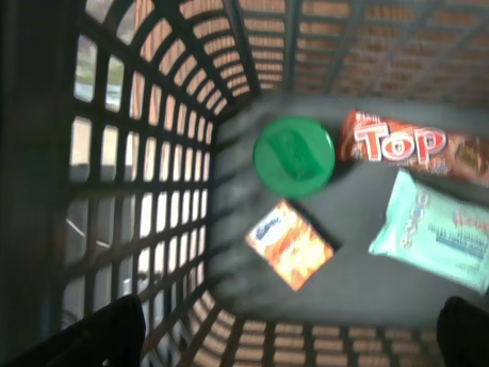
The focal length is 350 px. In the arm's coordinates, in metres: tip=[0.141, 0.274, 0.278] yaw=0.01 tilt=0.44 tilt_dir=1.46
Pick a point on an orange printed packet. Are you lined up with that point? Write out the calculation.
Orange printed packet: at (284, 240)
Going straight down, the gripper lands at: (273, 223)
Offset right in the image ≈ 0.011 m
Offset up in the image ≈ -0.016 m
Image right, in the arm's axes = (cos(yaw), sin(yaw)) = (cos(0.01), sin(0.01)) = (1.000, 0.010)
Image up, in the arm's axes = (-sin(yaw), cos(yaw)) = (-0.010, 1.000)
Move = offset right · image right + offset up · image up = 0.011 · (1.000, 0.010) + (-0.016) · (-0.010, 1.000) = (0.011, -0.016) m
Goal = tip + move = (0.141, 0.274) + (0.011, -0.016) = (0.152, 0.258) m
Distance to move = √(0.011² + (-0.016)²) = 0.019 m
Lined up (within 0.02 m)? 0.019 < 0.02, so yes
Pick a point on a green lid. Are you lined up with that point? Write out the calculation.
Green lid: at (294, 147)
Going straight down, the gripper lands at: (273, 223)
Offset right in the image ≈ 0.015 m
Offset up in the image ≈ 0.065 m
Image right, in the arm's axes = (cos(yaw), sin(yaw)) = (cos(0.01), sin(0.01)) = (1.000, 0.010)
Image up, in the arm's axes = (-sin(yaw), cos(yaw)) = (-0.010, 1.000)
Move = offset right · image right + offset up · image up = 0.015 · (1.000, 0.010) + 0.065 · (-0.010, 1.000) = (0.014, 0.065) m
Goal = tip + move = (0.141, 0.274) + (0.014, 0.065) = (0.155, 0.339) m
Distance to move = √(0.014² + 0.065²) = 0.066 m
Lined up (within 0.02 m)? 0.066 ≥ 0.02, so no
